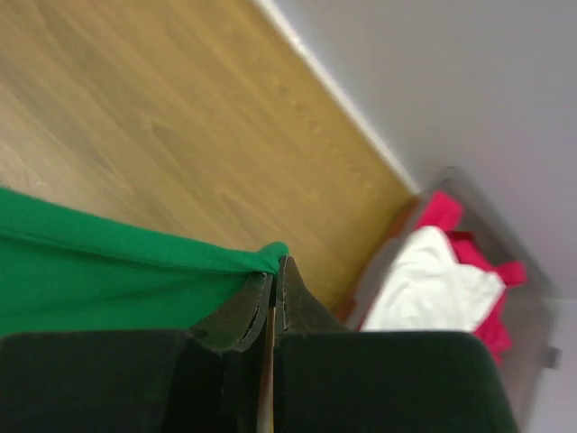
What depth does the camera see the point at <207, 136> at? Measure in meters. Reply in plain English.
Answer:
Seen from the camera, the point at <207, 136> lies at a depth of 0.426 m.
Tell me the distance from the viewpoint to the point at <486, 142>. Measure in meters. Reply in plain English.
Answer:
The scene depth at the point at <486, 142> is 0.452 m.
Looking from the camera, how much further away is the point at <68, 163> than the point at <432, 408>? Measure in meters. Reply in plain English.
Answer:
With the point at <432, 408> set to zero depth, the point at <68, 163> sits at 0.322 m.
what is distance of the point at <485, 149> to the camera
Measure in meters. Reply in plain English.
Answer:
The distance between the camera and the point at <485, 149> comes out to 0.459 m.
